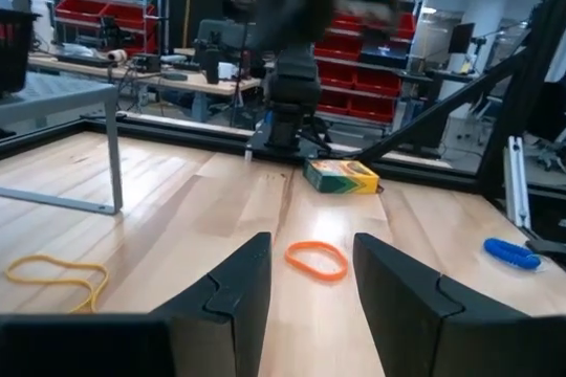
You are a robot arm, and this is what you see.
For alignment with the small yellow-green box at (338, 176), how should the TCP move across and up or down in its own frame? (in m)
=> 0.068 right, then 0.094 down
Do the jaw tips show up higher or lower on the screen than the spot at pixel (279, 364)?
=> higher
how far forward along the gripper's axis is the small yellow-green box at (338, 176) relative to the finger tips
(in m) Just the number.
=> 0.382
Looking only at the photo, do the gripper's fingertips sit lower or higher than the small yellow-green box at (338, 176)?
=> lower
